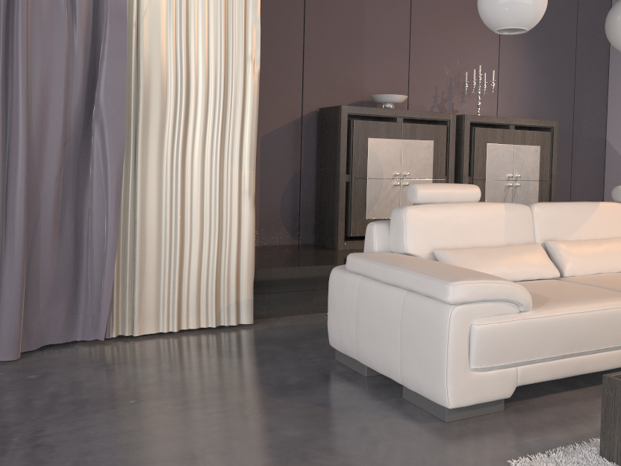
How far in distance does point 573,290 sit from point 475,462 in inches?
44.8

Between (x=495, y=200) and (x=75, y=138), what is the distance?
3572 mm

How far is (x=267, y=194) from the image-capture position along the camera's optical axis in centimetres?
506

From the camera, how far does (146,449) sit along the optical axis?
2.22m

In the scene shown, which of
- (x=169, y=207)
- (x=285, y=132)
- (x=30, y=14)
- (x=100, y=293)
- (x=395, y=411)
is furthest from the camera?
(x=285, y=132)

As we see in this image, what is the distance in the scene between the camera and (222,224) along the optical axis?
3.71 meters

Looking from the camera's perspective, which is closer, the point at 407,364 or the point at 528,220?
the point at 407,364

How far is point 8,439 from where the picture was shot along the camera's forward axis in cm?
228

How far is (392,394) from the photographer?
277cm

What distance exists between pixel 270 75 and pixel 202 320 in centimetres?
211

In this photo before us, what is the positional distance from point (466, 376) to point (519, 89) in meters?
4.32

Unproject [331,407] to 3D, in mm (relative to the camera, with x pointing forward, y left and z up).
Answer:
(2614, -84, -674)

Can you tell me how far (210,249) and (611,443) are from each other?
2.24 meters

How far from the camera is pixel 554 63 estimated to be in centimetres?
627

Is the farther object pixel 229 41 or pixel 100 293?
pixel 229 41

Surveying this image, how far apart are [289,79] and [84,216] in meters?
2.23

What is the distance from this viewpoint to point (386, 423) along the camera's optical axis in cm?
247

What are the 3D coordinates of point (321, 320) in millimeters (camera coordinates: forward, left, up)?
(4012, -66, -524)

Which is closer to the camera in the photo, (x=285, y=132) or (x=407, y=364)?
(x=407, y=364)

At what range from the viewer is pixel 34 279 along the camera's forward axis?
10.5ft

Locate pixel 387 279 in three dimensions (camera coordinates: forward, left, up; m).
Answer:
(2.74, -0.32, -0.19)

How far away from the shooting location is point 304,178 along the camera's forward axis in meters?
5.19

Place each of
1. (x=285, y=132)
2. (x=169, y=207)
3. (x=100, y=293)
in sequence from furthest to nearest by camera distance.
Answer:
(x=285, y=132) > (x=169, y=207) > (x=100, y=293)
